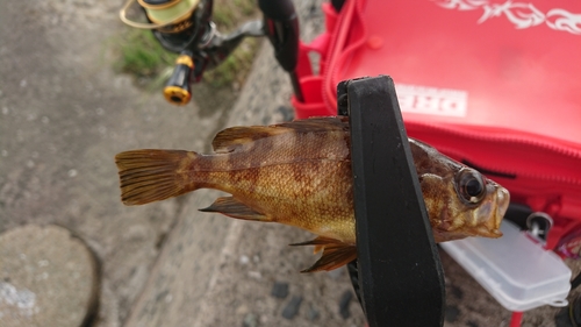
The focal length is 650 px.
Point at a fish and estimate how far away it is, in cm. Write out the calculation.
Pixel: (307, 183)
Edge pixels: (115, 162), (506, 204)
Apparent size = √((506 − 115)² + (204 − 162)²) = 393 px
True size ≈ 17.8 cm
Depth = focal length × true size ÷ apparent size = 650 × 17.8 ÷ 393 = 29.4 cm
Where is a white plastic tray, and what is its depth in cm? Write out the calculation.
Pixel: (514, 269)
Edge pixels: (443, 242), (568, 291)
Apparent size = √((568 − 443)² + (291 − 242)²) = 134 px
True size ≈ 7.7 cm
Depth = focal length × true size ÷ apparent size = 650 × 7.7 ÷ 134 = 37.4 cm
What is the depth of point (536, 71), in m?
0.364
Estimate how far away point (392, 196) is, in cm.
25.7
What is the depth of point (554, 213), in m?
0.361
